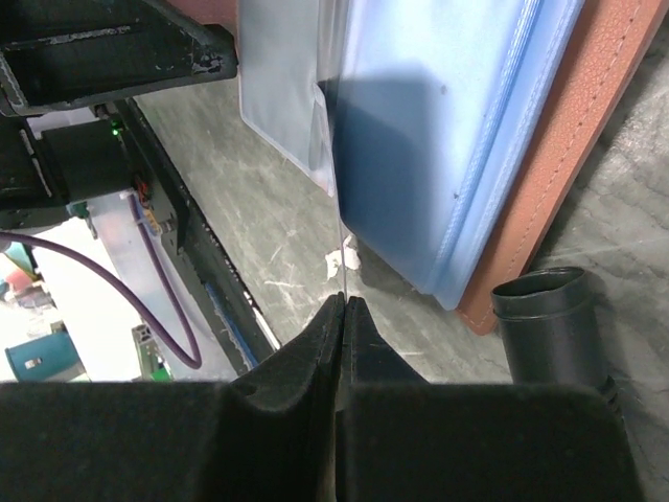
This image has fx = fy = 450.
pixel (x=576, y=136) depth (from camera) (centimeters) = 9.7
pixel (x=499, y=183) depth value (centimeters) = 11.4
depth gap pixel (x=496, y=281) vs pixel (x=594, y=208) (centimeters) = 2.8
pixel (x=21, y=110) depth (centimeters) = 17.6
